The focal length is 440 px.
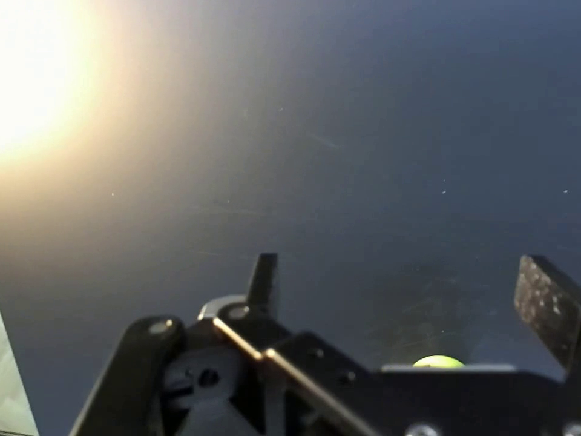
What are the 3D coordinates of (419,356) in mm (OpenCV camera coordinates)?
(159, 171, 538)

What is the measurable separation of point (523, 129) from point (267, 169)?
26.4 centimetres

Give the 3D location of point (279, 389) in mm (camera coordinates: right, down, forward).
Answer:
(-2, 37, 97)

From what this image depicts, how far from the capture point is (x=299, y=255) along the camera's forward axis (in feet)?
1.696

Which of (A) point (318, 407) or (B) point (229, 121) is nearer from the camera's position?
(A) point (318, 407)

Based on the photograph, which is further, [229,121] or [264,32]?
[229,121]

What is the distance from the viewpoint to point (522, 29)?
1.296 ft

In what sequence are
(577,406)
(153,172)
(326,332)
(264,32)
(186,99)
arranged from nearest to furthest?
(577,406), (264,32), (186,99), (153,172), (326,332)

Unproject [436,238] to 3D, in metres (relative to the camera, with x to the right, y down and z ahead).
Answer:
(0.161, 0.023, 0.480)

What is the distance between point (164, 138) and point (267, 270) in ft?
1.273

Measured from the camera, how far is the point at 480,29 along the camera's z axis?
402 mm

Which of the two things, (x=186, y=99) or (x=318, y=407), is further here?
(x=186, y=99)

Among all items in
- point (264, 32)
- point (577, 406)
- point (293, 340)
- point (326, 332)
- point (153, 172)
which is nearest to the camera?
point (577, 406)

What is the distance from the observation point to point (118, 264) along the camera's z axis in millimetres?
565

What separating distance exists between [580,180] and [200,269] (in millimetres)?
429

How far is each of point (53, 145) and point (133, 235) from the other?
0.133 m

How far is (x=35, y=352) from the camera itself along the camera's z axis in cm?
64.4

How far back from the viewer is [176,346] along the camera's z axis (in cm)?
10.8

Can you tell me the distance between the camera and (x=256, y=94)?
0.459m

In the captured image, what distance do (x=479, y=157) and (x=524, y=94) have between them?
71mm

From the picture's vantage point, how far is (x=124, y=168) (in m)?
0.515

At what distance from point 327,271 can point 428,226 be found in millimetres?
127

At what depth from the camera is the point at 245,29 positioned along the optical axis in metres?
0.439
